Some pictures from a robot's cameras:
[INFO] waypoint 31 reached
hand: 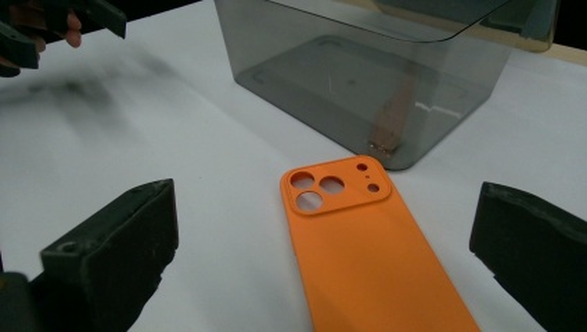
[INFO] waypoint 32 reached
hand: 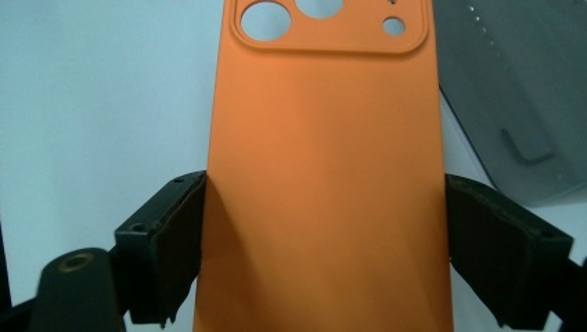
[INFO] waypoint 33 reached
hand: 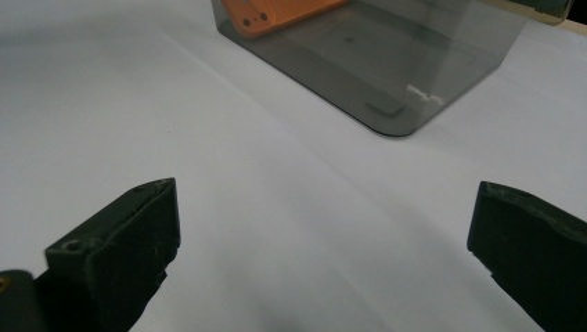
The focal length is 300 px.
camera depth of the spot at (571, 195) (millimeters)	167
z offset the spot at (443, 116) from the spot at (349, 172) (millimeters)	33
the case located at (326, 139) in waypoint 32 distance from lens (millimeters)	81
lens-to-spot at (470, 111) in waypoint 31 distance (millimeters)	256
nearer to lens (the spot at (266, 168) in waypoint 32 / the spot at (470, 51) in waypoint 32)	spot at (266, 168) in waypoint 32
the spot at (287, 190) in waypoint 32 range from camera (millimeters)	78
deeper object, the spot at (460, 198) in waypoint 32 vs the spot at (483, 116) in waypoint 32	spot at (483, 116) in waypoint 32
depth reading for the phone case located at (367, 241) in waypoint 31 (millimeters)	170
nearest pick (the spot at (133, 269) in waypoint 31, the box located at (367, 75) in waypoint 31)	spot at (133, 269) in waypoint 31
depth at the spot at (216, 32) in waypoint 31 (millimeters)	446
